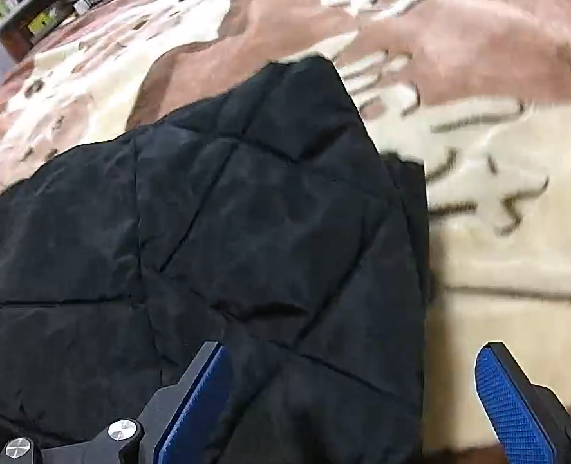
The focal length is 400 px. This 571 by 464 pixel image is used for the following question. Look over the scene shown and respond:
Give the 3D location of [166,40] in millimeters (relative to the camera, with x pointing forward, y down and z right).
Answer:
(627, -338, -223)

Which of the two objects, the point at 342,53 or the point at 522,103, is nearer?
the point at 522,103

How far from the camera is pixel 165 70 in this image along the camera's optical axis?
55.4 cm

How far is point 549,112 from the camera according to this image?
0.844 feet

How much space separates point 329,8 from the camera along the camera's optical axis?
1.578ft

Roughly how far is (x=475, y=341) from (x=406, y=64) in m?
0.270

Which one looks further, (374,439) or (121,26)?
(121,26)

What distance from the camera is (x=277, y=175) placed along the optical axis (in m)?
0.191

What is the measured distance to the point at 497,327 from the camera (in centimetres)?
20.2

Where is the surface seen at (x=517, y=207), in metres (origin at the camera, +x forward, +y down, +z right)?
(0.236, -0.018, 0.156)

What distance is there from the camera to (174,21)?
0.675 m

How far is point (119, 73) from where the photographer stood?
63.0 centimetres

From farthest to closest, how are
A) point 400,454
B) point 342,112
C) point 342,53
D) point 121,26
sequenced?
point 121,26, point 342,53, point 342,112, point 400,454

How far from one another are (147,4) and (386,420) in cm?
106.5

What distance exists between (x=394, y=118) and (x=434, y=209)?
101 mm

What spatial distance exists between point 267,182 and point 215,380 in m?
0.112

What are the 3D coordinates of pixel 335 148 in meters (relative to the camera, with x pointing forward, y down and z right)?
(0.187, -0.040, 0.023)

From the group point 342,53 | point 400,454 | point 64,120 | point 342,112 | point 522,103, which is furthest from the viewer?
point 64,120

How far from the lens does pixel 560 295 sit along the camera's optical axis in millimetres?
194

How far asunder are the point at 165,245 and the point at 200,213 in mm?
25

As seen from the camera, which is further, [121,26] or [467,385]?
[121,26]

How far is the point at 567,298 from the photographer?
0.190 m

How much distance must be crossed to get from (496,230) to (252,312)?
0.555ft
